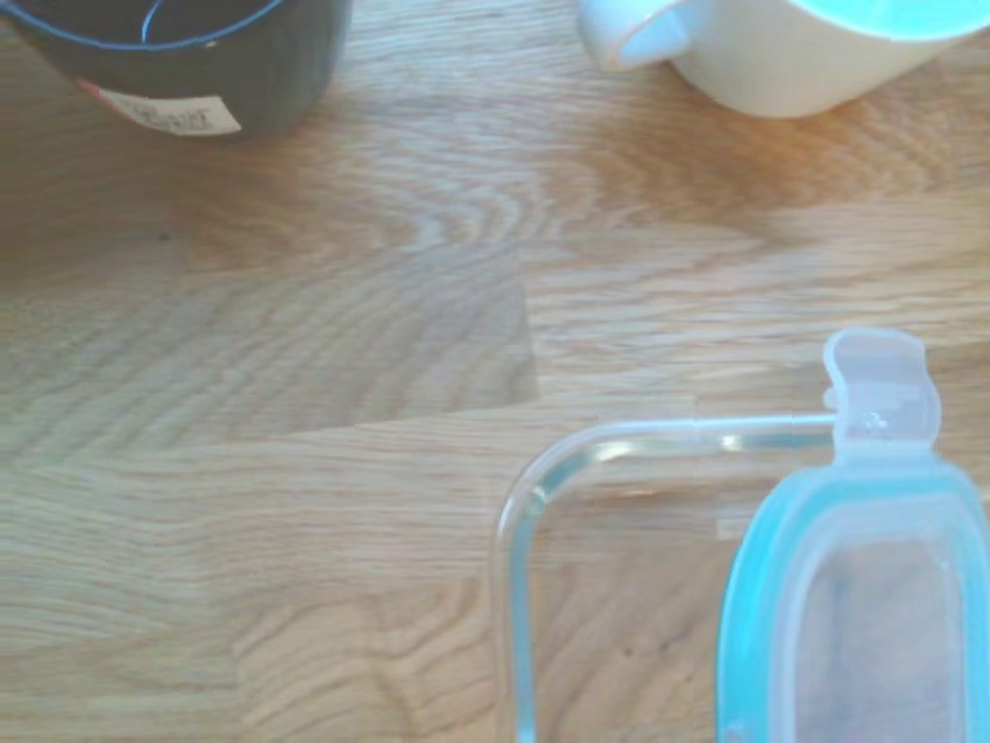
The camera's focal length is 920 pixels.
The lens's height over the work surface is 28.6 cm.
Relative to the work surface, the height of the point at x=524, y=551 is 0.0 cm.
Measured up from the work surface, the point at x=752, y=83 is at 3.0 cm.
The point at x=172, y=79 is 9.0 cm above the work surface.
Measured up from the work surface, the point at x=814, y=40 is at 7.1 cm.
